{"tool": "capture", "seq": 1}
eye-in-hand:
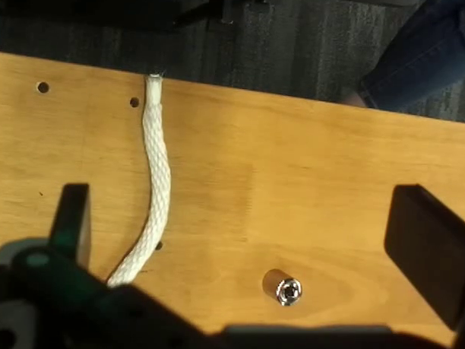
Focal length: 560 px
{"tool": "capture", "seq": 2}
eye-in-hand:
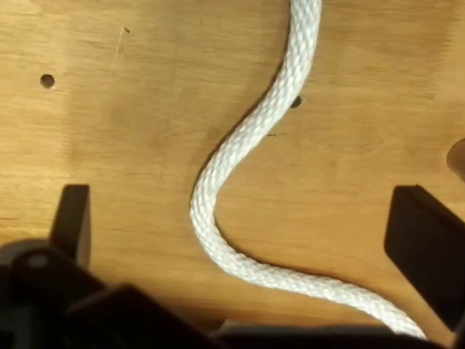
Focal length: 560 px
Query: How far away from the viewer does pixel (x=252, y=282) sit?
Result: About 42.8 centimetres.
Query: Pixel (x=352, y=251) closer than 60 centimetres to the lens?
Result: Yep.
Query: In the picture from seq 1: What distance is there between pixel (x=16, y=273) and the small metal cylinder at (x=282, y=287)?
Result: About 43.6 centimetres.
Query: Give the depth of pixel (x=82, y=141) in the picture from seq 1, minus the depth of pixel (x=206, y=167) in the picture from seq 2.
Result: 8.8 centimetres.
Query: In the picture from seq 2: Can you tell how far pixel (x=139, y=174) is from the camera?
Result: About 38.1 centimetres.
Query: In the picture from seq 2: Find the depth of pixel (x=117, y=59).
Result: About 33.8 centimetres.
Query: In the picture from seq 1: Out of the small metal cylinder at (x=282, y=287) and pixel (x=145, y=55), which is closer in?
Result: The small metal cylinder at (x=282, y=287).
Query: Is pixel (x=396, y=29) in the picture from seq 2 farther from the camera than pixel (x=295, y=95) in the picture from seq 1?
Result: Nope.
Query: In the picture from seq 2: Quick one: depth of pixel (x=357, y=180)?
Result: About 40.3 centimetres.
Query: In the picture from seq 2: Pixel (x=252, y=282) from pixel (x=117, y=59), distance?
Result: About 19.6 centimetres.
